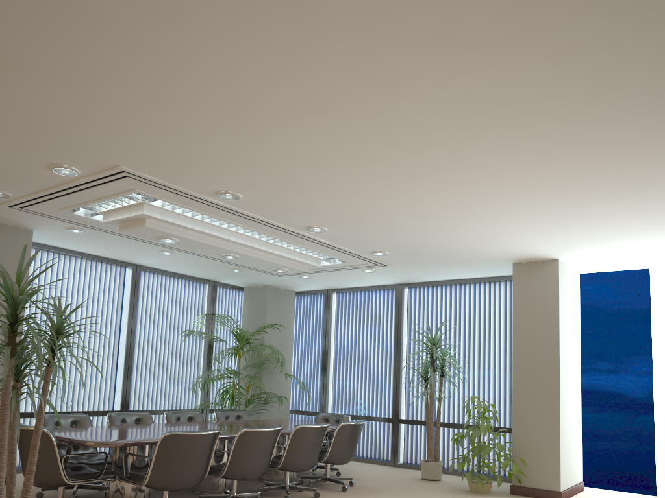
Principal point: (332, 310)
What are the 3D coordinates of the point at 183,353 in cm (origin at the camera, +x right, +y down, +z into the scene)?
(-255, 75, 981)

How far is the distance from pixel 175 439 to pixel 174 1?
3.59 m

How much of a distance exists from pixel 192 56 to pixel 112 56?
439 millimetres

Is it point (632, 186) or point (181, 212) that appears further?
point (181, 212)

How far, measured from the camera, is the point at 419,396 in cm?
858

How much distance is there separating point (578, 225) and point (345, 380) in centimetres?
539

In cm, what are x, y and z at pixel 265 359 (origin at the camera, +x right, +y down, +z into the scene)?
(-112, 84, 964)

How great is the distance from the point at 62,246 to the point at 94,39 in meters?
5.54

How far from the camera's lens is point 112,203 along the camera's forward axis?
5906 mm

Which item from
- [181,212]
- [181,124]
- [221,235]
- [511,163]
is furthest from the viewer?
[221,235]

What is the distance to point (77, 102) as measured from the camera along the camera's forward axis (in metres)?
3.63

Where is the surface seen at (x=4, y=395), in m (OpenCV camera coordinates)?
(-1.79, 0.47, 3.13)

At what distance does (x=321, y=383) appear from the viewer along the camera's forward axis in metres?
10.5

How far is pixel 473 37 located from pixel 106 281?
720cm

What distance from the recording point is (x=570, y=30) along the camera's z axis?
2694 millimetres

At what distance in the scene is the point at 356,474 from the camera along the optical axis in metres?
8.41

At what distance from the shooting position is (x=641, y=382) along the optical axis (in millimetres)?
30449

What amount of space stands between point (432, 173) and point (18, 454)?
255 inches

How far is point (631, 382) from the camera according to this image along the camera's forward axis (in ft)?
101

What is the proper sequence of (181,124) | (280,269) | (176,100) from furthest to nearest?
(280,269), (181,124), (176,100)

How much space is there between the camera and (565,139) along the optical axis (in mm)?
3875

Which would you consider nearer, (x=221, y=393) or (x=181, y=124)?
(x=181, y=124)

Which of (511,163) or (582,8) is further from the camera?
(511,163)
